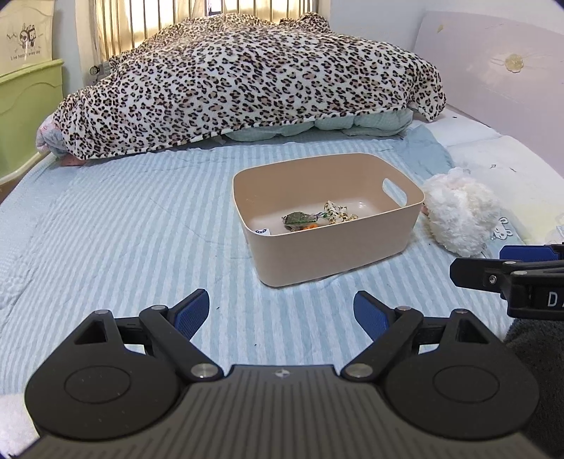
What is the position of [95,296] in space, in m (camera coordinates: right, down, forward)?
(-0.324, 0.115, 0.360)

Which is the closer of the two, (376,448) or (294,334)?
(376,448)

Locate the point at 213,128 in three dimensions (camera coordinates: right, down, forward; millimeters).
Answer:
(-217, -319, 762)

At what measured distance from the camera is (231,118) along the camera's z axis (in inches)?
29.61

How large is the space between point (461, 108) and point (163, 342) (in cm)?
140.8

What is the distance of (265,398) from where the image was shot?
0.167 ft

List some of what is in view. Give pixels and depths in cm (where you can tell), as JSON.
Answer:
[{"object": "pink headboard", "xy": [494, 81]}, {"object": "beige plastic bin", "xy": [338, 254], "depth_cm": 37.8}, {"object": "patterned scrunchie", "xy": [338, 214], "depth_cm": 50.5}, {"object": "small white card", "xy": [263, 231]}, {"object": "leopard-print blanket", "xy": [247, 88], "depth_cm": 70.0}, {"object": "fluffy white plush", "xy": [458, 215], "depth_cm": 40.2}]

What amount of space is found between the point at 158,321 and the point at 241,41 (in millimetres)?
887

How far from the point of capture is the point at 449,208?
402mm

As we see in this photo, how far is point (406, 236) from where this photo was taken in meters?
0.416

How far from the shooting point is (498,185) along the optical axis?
0.534 m

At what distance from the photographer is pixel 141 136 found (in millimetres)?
734

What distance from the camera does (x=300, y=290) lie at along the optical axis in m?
0.396

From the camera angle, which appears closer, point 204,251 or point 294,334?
point 294,334

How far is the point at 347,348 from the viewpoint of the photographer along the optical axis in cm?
32.0

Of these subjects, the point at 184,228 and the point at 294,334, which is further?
the point at 184,228

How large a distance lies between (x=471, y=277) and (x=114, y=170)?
907 millimetres

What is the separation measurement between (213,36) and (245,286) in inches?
33.74
